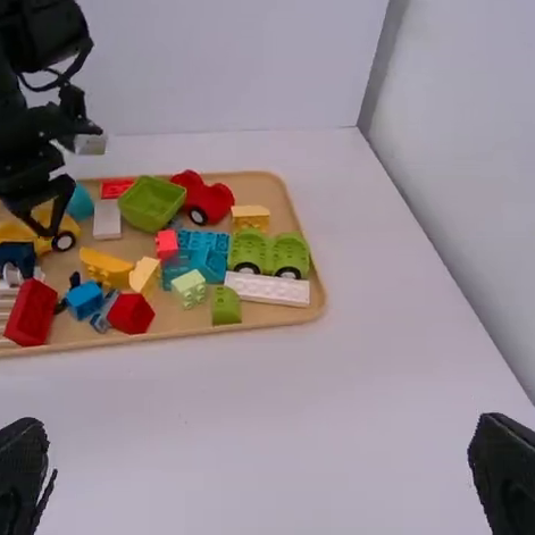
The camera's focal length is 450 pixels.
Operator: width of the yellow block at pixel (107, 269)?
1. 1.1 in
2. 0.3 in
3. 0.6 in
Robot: 1.
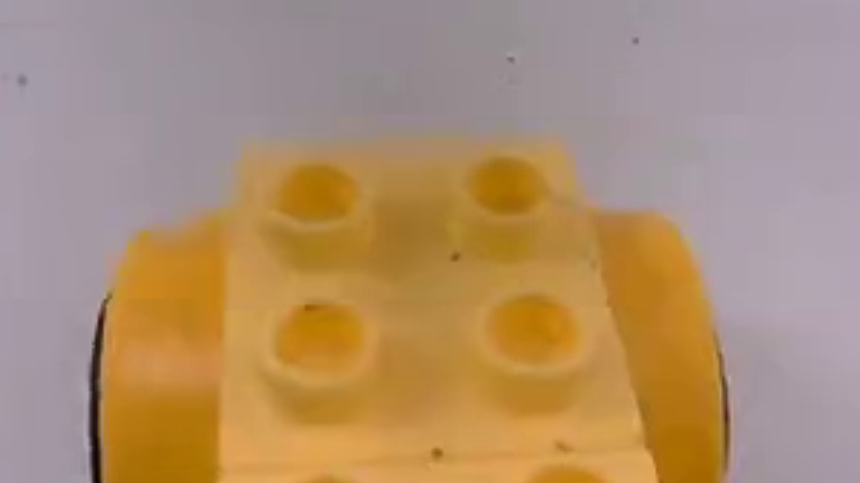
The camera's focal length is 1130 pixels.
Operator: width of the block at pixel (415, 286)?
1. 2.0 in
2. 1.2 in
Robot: 2.
